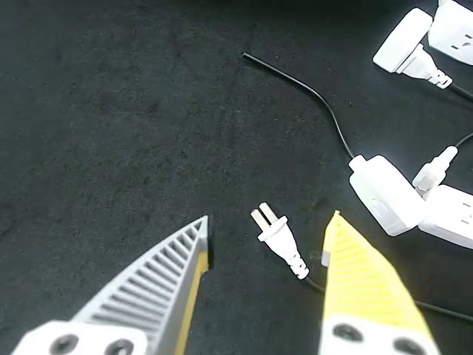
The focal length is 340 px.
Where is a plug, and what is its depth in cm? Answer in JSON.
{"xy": [431, 175], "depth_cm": 22.8}
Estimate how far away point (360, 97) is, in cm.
26.9
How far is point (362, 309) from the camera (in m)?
0.09
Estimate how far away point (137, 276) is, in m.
0.10
